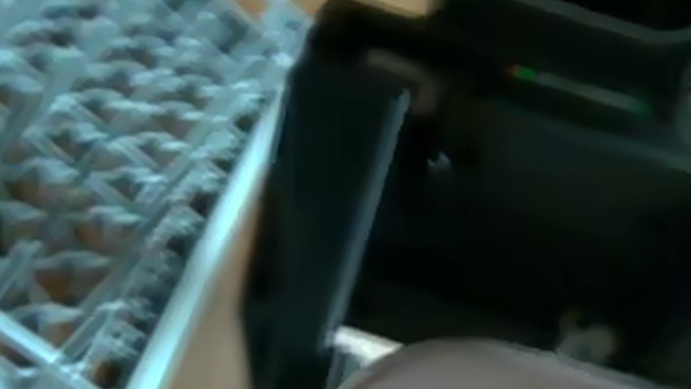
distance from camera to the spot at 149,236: 0.558 m
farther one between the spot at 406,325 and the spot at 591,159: The spot at 406,325
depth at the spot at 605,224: 0.153 m
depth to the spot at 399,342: 0.167 m
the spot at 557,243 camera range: 0.159 m
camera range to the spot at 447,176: 0.155 m
